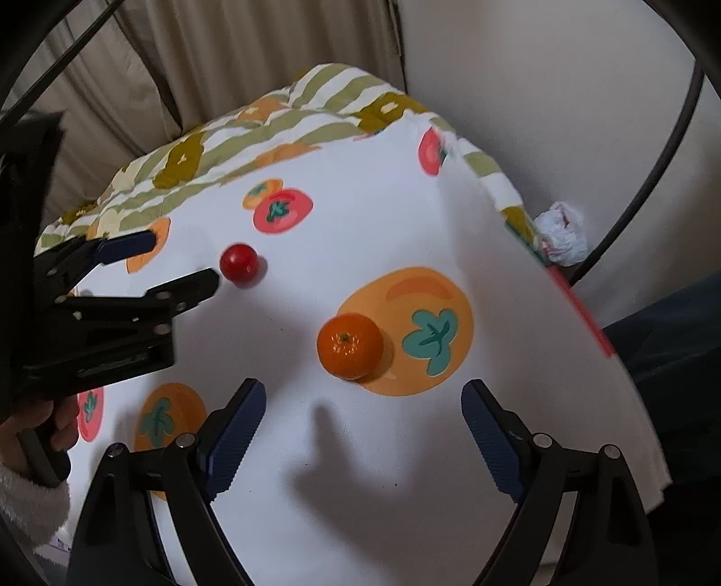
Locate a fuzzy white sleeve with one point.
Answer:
(27,510)

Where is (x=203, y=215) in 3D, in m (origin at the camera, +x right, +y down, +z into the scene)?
(-0.178, -0.105, 0.264)

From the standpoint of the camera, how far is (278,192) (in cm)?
25.5

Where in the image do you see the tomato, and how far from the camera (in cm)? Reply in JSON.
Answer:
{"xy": [239, 265], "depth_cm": 19.0}

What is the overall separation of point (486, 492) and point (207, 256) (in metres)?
0.29

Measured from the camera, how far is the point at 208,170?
64.4cm

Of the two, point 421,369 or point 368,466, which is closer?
point 368,466

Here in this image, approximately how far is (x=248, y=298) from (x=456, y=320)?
0.15 m

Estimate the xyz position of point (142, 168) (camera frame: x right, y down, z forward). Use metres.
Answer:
(-0.910, -0.582, 0.768)

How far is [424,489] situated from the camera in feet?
0.41

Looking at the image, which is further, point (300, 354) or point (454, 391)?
point (300, 354)

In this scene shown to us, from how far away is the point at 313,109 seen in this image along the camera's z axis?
2.076ft

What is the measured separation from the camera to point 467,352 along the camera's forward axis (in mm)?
157

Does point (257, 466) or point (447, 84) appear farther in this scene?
point (447, 84)

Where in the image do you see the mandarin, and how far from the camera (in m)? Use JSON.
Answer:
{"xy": [350, 346], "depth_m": 0.141}

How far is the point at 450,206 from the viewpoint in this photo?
0.19 metres

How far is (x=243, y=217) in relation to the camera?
0.808 ft

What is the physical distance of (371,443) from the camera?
0.14 m

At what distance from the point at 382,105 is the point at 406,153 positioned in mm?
553

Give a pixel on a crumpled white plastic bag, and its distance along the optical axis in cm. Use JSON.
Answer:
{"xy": [563, 232], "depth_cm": 48.2}

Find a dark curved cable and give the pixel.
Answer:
(649, 180)

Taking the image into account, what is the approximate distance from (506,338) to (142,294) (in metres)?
0.33
